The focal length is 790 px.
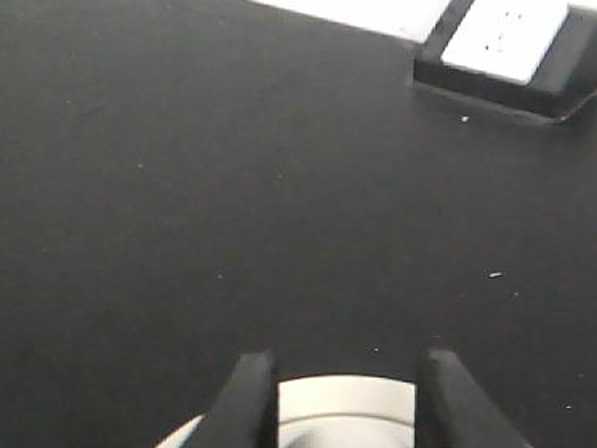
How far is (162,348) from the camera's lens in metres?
0.456

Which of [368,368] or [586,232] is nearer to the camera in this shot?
[368,368]

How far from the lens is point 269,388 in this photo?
4.18 inches

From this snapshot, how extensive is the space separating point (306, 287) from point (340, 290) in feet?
0.070

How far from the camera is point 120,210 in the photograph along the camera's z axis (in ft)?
1.902

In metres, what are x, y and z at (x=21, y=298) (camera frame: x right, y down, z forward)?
(-0.171, 0.046, 0.502)

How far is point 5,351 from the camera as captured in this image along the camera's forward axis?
0.463 meters

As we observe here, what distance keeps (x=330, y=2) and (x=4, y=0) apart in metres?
0.405

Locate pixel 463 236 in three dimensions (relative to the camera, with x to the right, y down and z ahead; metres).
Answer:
(0.111, 0.008, 0.529)

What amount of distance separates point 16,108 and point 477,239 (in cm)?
44.2

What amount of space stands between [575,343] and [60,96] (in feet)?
1.714

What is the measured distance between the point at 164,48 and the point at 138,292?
1.334 ft

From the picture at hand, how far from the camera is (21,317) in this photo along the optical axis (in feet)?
1.594

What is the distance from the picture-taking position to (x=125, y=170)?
24.71 inches

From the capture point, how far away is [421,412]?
0.111 m

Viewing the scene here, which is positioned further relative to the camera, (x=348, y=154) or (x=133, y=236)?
(x=348, y=154)

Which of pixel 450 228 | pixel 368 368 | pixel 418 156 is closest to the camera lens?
pixel 368 368

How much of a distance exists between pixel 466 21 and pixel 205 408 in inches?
18.00

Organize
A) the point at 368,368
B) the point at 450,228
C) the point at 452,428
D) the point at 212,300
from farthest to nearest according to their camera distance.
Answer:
the point at 450,228
the point at 212,300
the point at 368,368
the point at 452,428

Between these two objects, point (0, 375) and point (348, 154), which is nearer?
point (0, 375)

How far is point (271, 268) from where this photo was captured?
512mm

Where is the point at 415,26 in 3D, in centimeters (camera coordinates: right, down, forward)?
(12.2, -20.7, 82.0)

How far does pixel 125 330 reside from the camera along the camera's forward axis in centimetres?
47.0
